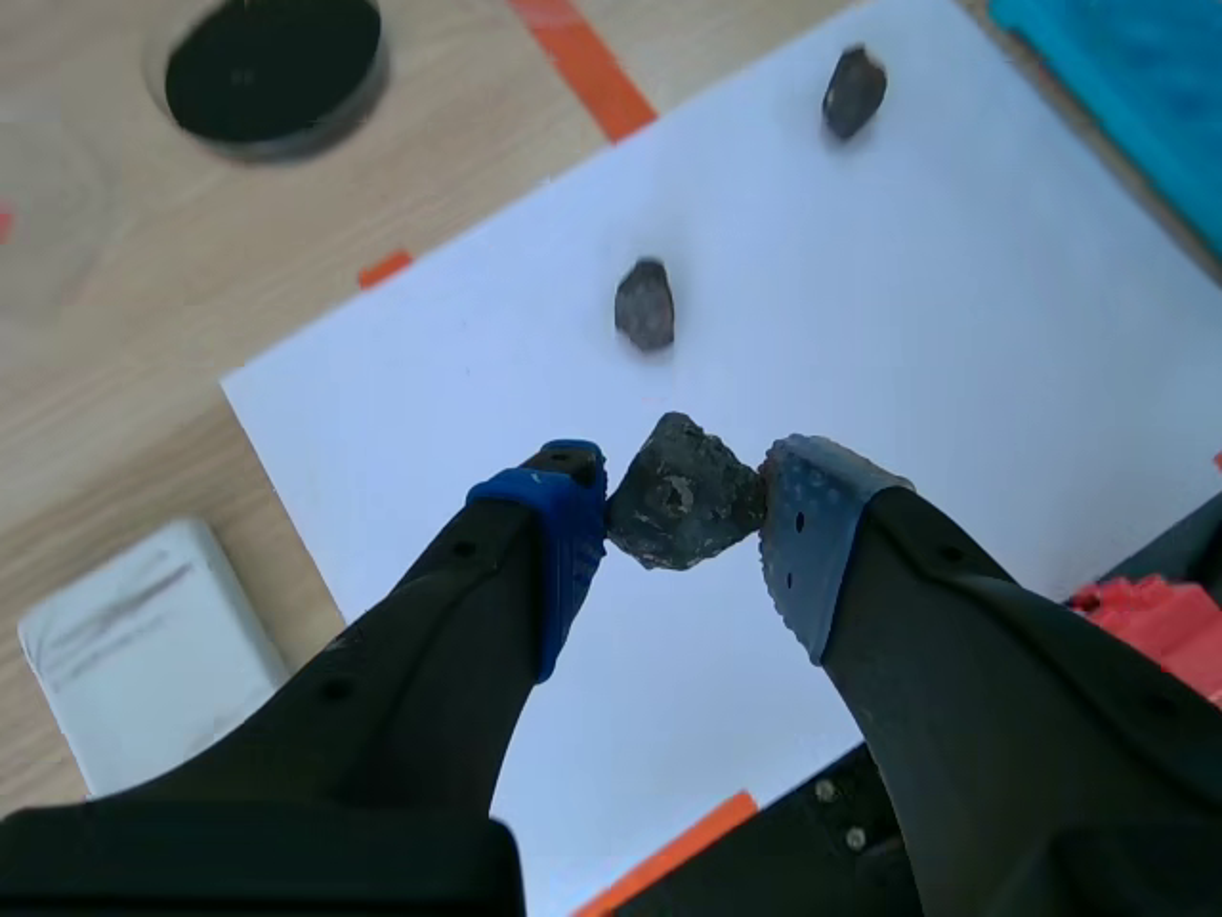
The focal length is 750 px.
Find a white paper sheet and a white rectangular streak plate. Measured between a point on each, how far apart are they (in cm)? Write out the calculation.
White paper sheet: pixel (955, 344), depth ≈ 24.3 cm
White rectangular streak plate: pixel (144, 652), depth ≈ 22.2 cm
Difference in the image plane ≈ 26.8 cm
Depth difference = 24.3 - 22.2 = 2.1 cm
Straight-line distance = √(difference in the image plane² + depth difference²) = √(26.8² + 2.1²) = 26.9 cm
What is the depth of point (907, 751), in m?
0.101
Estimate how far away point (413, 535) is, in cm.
23.8
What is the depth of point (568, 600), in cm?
12.1
